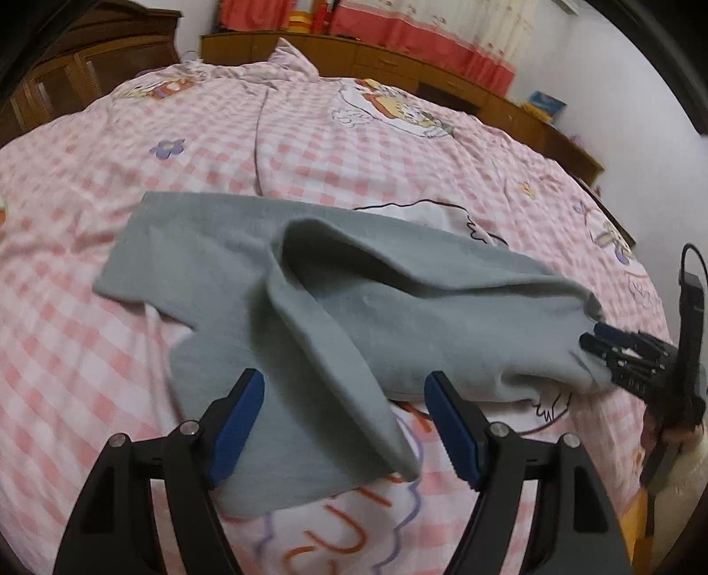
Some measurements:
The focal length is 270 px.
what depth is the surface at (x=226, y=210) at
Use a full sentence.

From where the picture was taken, the surface at (x=226, y=210) is about 23.6 centimetres away.

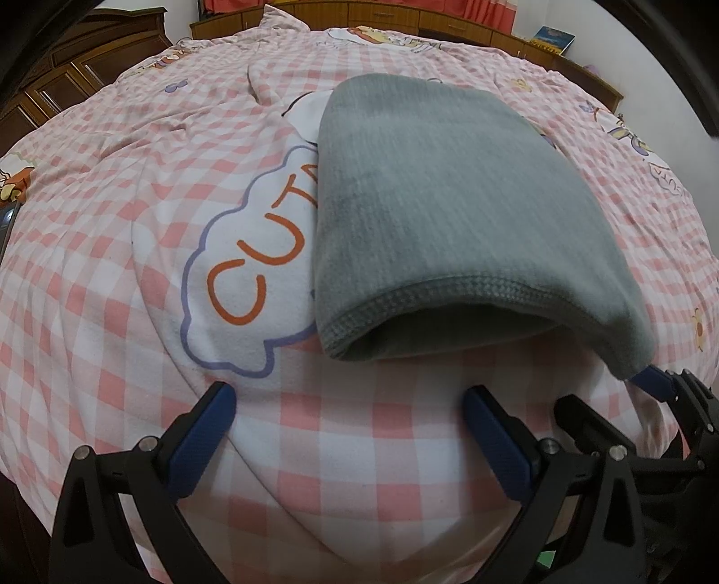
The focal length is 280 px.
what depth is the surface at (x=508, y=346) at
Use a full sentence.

From where the picture was taken, the surface at (x=508, y=346) is about 10.5 centimetres away.

